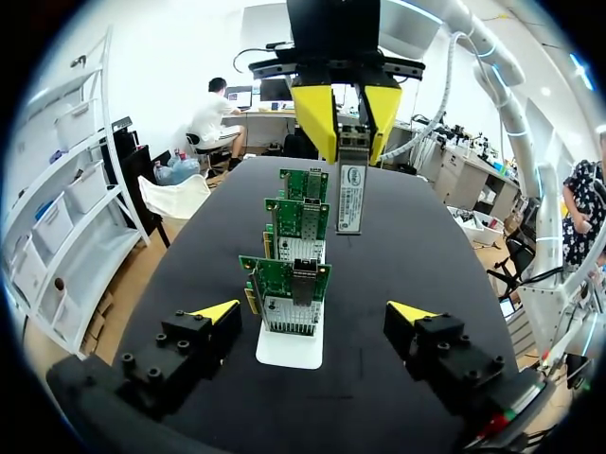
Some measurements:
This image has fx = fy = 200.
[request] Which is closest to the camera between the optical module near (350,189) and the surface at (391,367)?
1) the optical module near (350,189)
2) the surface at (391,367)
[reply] 1
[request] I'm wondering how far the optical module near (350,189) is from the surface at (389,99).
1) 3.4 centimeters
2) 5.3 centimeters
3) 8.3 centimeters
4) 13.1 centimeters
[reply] 2
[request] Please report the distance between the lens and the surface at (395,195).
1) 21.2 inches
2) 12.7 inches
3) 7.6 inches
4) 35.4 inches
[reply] 1
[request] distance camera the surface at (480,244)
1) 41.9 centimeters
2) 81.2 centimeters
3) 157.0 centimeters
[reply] 3
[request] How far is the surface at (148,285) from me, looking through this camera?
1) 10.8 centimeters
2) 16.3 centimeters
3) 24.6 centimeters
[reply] 3
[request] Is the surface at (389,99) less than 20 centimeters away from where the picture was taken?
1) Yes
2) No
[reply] 1
